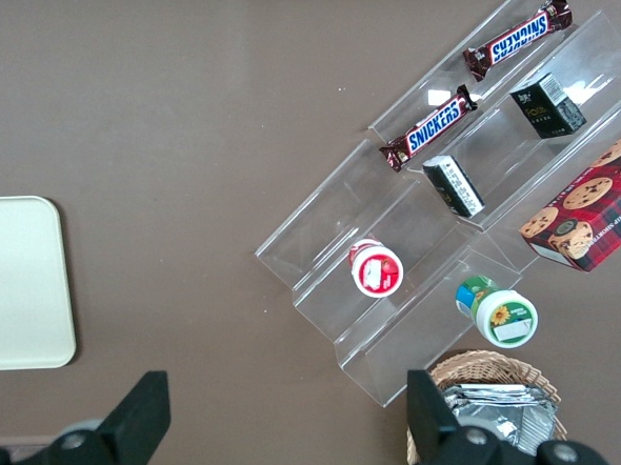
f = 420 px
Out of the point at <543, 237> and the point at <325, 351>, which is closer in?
The point at <543, 237>.

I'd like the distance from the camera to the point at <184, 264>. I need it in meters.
0.615 meters.

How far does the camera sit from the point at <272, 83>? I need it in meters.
0.580 meters.

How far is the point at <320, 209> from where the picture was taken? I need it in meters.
0.601 meters.

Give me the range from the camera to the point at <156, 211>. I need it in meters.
0.604 meters.

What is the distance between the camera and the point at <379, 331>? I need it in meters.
0.531 meters.

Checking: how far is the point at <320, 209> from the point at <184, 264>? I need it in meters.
0.214 meters.

